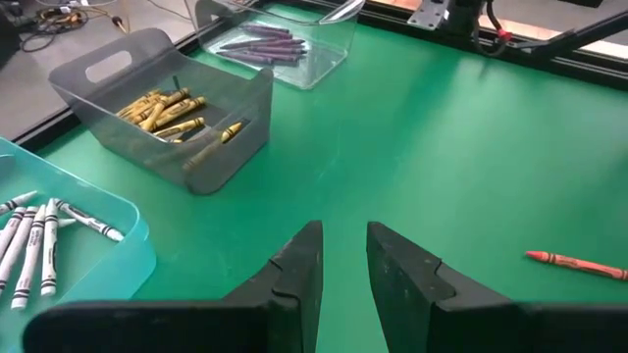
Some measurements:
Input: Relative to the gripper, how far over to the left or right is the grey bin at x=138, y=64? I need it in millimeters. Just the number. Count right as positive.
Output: -232
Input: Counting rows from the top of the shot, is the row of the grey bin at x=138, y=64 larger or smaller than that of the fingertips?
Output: Smaller.
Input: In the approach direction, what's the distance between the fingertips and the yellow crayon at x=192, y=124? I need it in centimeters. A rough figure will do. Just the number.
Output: 28
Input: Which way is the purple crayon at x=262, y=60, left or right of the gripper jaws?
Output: left
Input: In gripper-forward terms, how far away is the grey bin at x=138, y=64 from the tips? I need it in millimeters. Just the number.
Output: 318
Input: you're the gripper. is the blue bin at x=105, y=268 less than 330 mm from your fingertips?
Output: Yes.
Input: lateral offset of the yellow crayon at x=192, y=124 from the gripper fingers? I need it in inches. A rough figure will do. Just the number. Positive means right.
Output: -6
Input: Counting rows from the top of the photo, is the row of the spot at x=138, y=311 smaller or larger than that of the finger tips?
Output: Larger.
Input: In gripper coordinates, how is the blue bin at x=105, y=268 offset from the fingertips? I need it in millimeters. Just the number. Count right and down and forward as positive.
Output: (-151, 72, 80)
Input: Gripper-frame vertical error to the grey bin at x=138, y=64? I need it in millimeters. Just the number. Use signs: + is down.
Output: -56
